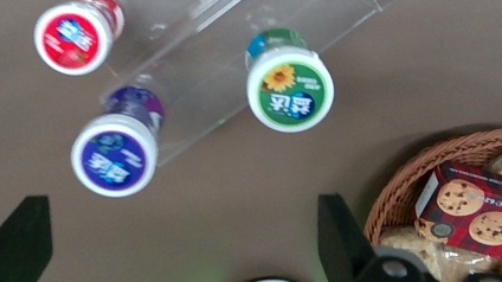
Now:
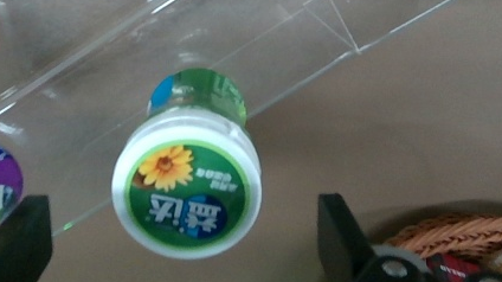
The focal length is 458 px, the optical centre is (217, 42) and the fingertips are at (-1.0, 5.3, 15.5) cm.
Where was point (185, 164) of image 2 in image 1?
[291, 75]
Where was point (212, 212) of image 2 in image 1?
[306, 102]
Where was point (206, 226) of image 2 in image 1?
[303, 111]
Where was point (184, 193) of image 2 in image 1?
[290, 92]
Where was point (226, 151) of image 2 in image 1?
[313, 66]
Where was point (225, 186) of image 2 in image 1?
[313, 86]
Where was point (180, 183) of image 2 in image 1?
[288, 86]
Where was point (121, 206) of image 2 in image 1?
[254, 103]
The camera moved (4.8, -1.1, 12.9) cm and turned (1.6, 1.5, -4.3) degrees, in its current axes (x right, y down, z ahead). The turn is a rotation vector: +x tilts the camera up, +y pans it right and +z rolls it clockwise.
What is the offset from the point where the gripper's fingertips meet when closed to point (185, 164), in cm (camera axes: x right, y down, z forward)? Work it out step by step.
Match in image 1: (291, 75)
Lens distortion: small
Corrected for the turn = (291, 75) rotated by (-1.6, -1.5, 4.3) degrees = (276, 93)
Disparity in x = 276 - 185 = 91 px
Pixels from centre = 276 - 217 = 59 px
Depth = (focal length * move right - pixels from centre * move ahead) / disparity = (458 * 4.8 - 59 * 12.9) / 91 = (2198.4 - 761.1) / 91 = 1437.3 / 91 = 15.8 cm
Right of the camera = (x - centre x) * depth / focal length = (185 - 217) * 15.8 / 458 = -1.1 cm
Down from the camera = (y - centre y) * depth / focal length = (164 - 42) * 15.8 / 458 = 4.2 cm
From the fingertips = (right, down, depth) - fingertips = (-1.1, 4.2, 15.8) - (-1.0, 5.3, 15.5) = (-0.1, -1.1, 0.3) cm
If I closed now, would that point be between the fingertips? maybe
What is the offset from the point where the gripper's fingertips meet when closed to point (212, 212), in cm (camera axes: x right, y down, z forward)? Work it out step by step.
Match in image 1: (306, 102)
Lens distortion: small
Corrected for the turn = (306, 102) rotated by (-1.6, -1.5, 4.3) degrees = (289, 121)
Disparity in y = 121 - 212 = -91 px
Pixels from centre = 121 - 42 = 79 px
Depth = (focal length * move down - pixels from centre * move ahead) / disparity = (458 * (-1.1) - 79 * 12.9) / (-91) = (-503.8 - 1019.1) / (-91) = -1522.9 / (-91) = 16.7 cm
Right of the camera = (x - centre x) * depth / focal length = (212 - 217) * 16.7 / 458 = -0.2 cm
Down from the camera = (y - centre y) * depth / focal length = (212 - 42) * 16.7 / 458 = 6.2 cm
From the fingertips = (right, down, depth) - fingertips = (-0.2, 6.2, 16.7) - (-1.0, 5.3, 15.5) = (0.8, 0.9, 1.2) cm
If I closed now, would that point be between the fingertips? maybe
